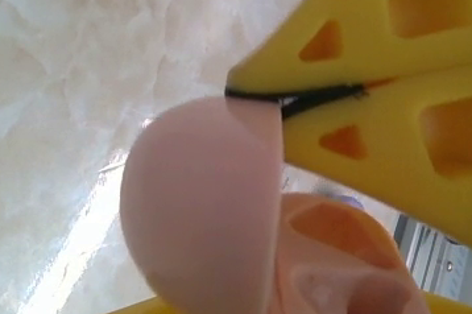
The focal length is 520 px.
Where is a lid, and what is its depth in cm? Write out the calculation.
Location: (199, 199)
Edges: (120, 211), (278, 226)
Size in pixels = sqrt((278 - 120)^2 + (226 - 211)^2) = 159 px
Physical size ≈ 1.7 cm
Distance from the camera = focal length * physical size / size in pixels = 520 * 1.7 / 159 = 5.6 cm
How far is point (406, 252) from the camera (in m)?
0.42
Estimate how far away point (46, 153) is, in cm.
18.7
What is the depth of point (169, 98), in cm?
23.2
